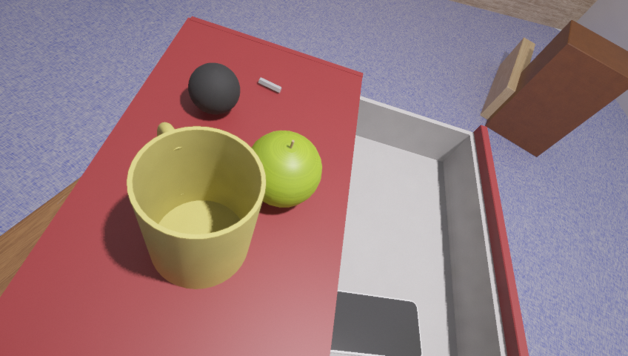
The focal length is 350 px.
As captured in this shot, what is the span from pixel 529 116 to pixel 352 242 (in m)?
2.38

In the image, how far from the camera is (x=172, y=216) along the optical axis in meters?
0.33

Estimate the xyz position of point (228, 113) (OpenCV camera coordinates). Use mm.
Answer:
(-103, -78, 417)

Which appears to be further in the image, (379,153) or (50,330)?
(379,153)

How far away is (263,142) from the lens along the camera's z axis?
1.074 ft

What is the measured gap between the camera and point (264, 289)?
318mm

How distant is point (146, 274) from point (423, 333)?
1.120 ft

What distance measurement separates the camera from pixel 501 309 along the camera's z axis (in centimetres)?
40.2

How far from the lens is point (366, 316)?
16.91 inches

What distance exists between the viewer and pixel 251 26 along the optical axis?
2467mm

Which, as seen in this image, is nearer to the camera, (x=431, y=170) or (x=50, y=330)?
(x=50, y=330)

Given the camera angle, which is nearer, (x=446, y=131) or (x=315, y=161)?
(x=315, y=161)

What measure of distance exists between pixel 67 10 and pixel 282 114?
238.0 centimetres

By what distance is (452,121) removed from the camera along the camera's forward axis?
8.160ft

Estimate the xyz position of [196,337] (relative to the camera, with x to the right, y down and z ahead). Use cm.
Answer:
(-9.6, 13.0, 28.3)

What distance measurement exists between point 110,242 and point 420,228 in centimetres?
41.0

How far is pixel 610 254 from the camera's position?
7.176 feet

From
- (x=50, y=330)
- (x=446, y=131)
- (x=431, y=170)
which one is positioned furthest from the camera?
(x=431, y=170)

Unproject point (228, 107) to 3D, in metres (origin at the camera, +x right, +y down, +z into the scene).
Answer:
(-0.095, -0.078, 0.388)

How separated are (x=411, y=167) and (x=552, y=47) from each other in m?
2.22

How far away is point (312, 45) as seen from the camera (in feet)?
8.31

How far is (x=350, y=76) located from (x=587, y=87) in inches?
88.42

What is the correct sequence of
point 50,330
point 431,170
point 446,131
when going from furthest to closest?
point 431,170 → point 446,131 → point 50,330
